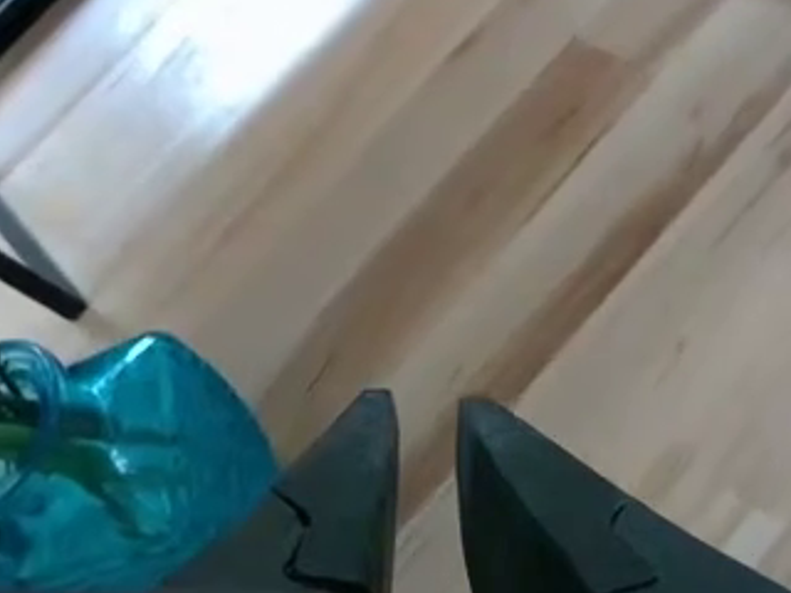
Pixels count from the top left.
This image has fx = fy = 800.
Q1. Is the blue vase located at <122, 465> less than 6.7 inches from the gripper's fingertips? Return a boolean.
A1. True

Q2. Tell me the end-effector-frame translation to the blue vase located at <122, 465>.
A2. 3.0 inches to the left; 2.4 inches down; 3.6 inches forward

